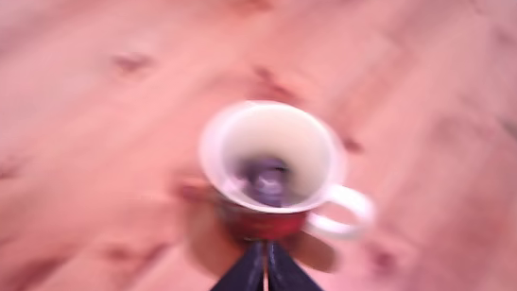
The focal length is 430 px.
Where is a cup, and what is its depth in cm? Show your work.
Position in the image: (250, 129)
Edges: (284, 104), (287, 235)
Size in the image = sqrt((287 - 284)^2 + (235 - 104)^2) = 131 px
True size ≈ 8.7 cm
Distance from the camera = focal length * true size / size in the image = 430 * 8.7 / 131 = 28.6 cm
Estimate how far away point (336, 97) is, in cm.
40.6
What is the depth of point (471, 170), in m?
0.37
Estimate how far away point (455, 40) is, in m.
0.47
